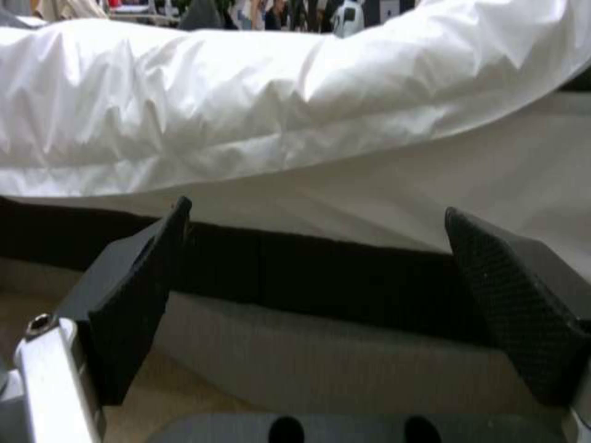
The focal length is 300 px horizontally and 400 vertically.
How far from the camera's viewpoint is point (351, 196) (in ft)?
1.433

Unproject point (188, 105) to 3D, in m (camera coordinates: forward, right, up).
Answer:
(0.405, -0.146, 0.117)

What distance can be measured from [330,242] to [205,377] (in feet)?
1.183

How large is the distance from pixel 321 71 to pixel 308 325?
32.8cm

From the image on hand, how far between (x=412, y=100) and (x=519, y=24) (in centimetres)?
13.9

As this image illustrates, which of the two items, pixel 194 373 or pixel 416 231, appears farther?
pixel 194 373

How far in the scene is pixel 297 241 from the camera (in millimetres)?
503

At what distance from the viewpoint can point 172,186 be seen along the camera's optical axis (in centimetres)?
44.1

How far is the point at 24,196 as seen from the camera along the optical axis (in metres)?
0.485

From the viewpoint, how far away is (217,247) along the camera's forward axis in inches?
21.31

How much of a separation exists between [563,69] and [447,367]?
36.7 cm

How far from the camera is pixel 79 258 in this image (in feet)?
2.113

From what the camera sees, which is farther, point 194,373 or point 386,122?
point 194,373

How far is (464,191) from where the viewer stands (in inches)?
15.88

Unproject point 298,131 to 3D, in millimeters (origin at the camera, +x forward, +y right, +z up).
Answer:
(379, 3, 85)

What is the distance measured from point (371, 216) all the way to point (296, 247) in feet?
0.440

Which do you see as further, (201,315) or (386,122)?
(201,315)

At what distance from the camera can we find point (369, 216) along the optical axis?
44.2 cm

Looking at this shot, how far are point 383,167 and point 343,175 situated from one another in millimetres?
55

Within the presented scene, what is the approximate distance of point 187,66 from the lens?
42.6 centimetres

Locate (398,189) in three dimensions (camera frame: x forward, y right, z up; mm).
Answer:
(419, 141, 33)
